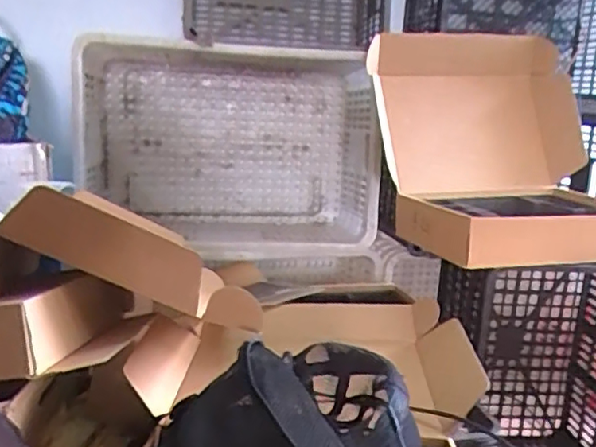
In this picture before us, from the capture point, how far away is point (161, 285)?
2.349ft

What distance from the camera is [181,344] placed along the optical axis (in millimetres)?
875

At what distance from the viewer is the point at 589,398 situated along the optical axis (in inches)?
47.61

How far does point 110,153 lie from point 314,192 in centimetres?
43.9

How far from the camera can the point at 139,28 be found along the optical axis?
43.63 inches

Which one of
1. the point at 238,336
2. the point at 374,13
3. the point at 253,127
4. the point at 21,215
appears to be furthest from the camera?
the point at 253,127

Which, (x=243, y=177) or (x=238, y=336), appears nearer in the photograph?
(x=238, y=336)

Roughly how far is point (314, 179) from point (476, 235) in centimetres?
49.6

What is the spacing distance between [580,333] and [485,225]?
452mm

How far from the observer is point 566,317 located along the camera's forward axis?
1.249 m

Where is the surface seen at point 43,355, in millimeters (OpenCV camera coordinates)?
(-266, 139, 654)

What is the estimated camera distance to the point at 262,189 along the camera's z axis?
1.380 m

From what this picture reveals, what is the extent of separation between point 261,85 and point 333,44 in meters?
0.168

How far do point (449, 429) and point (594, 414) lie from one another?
624mm

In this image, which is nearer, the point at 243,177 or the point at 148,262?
the point at 148,262

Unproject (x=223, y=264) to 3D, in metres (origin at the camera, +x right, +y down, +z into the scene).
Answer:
(-0.146, 0.080, 1.209)

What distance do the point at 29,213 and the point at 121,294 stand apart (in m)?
0.192

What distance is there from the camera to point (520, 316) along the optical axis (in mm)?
1246

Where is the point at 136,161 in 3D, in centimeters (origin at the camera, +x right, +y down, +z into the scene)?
(-33.4, -12.8, 128.6)

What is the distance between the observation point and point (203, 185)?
4.400 ft

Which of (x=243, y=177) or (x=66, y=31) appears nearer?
(x=66, y=31)

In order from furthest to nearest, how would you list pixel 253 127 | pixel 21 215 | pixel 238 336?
pixel 253 127 → pixel 238 336 → pixel 21 215

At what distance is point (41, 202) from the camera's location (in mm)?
664
